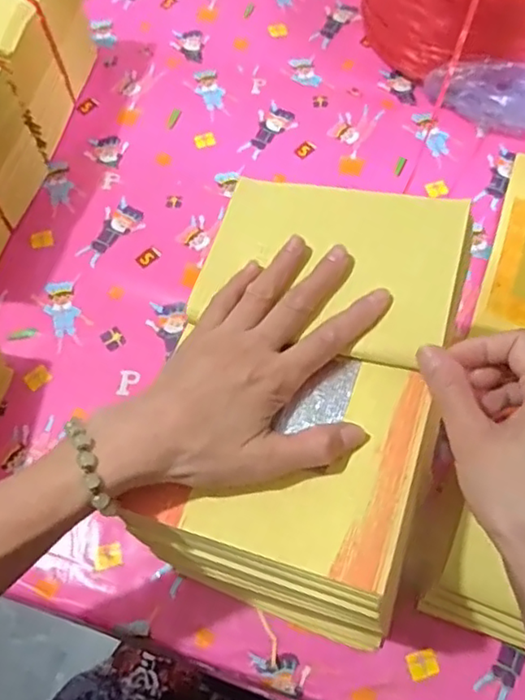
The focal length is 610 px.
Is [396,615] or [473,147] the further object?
[473,147]

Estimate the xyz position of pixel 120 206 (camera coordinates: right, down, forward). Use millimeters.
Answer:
(-142, -144, 628)

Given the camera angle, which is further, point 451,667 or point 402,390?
point 451,667

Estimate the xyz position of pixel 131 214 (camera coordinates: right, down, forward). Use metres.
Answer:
(-0.130, -0.135, 0.625)

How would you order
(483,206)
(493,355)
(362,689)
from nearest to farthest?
(493,355), (362,689), (483,206)

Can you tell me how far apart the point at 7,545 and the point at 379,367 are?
8.60 inches

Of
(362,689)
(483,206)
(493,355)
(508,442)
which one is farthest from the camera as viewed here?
(483,206)

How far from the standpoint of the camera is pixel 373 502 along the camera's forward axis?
321 mm

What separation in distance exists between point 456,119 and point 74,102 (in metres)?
0.412

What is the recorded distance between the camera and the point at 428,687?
424 mm

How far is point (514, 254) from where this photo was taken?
0.572 metres

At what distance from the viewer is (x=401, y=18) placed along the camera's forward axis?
2.155 feet

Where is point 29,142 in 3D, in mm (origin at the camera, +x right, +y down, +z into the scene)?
(-221, -198, 603)

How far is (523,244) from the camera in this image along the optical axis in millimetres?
578

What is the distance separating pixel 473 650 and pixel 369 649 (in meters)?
0.075

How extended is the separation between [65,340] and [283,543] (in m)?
0.329

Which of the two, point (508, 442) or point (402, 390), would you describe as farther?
point (402, 390)

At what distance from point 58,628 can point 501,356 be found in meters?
1.091

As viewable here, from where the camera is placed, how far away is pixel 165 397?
0.333 m

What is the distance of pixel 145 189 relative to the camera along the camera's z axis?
0.634 m

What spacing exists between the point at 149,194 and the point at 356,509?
0.427 m

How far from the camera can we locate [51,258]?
1.980ft

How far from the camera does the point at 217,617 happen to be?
0.457 m
